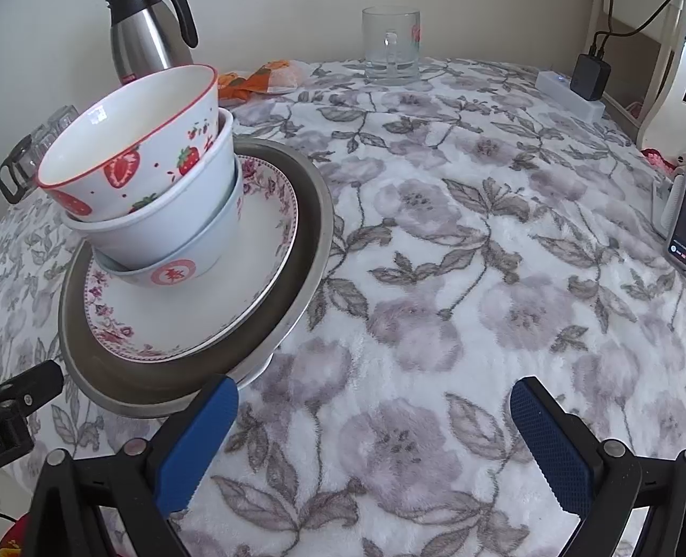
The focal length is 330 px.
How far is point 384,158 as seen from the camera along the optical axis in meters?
0.313

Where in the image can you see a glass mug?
(391, 45)

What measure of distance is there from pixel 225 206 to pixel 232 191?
0.040ft

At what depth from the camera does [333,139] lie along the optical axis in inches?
13.56

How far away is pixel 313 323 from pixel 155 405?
11.8 cm

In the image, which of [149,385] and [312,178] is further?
[312,178]

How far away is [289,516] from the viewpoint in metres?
0.155

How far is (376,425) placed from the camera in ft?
0.593

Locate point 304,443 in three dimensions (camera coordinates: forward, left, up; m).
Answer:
(0.180, 0.025, -0.099)

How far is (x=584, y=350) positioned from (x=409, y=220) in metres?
0.172

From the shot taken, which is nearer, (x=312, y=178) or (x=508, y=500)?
(x=508, y=500)

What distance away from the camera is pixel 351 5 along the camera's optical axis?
43.2 cm

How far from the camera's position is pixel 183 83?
16.1 cm

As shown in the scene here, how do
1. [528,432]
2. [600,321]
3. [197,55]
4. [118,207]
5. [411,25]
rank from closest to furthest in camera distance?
[528,432] < [118,207] < [600,321] < [411,25] < [197,55]

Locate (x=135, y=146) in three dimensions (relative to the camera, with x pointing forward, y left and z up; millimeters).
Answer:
(104, 83, 52)

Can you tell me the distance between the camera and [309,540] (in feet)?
0.476

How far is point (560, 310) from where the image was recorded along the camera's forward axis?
0.202 meters

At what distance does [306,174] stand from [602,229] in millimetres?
266
